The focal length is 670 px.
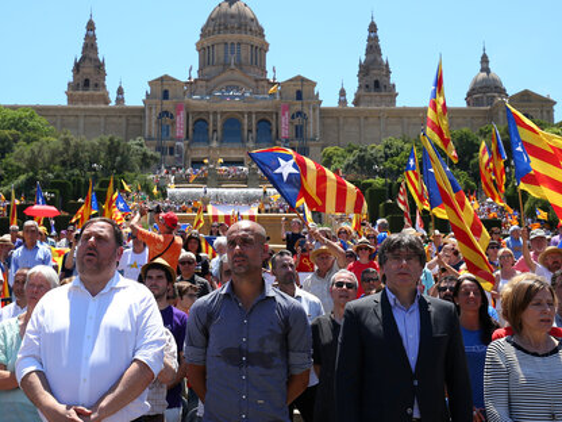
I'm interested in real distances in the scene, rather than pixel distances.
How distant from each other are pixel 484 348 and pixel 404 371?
1223mm

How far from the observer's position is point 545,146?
7.63 metres

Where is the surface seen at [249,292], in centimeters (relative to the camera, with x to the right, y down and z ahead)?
(-17, 43, 355)

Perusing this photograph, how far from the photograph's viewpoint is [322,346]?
444 centimetres

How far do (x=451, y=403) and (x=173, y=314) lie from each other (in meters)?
2.16

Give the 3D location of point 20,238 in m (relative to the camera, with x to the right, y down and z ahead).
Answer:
(-4.12, 0.44, 10.51)

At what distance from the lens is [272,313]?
3.50m

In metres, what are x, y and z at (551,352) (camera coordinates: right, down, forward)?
(1.39, 0.73, 3.50)

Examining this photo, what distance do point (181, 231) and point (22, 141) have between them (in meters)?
60.9

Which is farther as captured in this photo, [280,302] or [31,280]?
[31,280]

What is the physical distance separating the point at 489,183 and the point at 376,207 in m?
22.8

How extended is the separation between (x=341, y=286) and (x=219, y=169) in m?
50.1

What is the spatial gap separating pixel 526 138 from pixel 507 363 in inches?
188

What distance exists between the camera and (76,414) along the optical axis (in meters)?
2.99

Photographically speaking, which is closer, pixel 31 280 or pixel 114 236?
pixel 114 236

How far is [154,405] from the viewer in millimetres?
4032

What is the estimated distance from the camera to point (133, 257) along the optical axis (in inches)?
305

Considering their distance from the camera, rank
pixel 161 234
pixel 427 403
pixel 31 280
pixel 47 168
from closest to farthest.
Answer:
pixel 427 403 < pixel 31 280 < pixel 161 234 < pixel 47 168

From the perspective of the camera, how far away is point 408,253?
3.55 metres

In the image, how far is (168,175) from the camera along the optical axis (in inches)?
2414

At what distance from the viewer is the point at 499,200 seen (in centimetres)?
1216

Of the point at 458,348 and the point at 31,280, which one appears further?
the point at 31,280

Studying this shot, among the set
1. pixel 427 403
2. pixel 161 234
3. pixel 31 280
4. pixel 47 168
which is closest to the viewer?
pixel 427 403
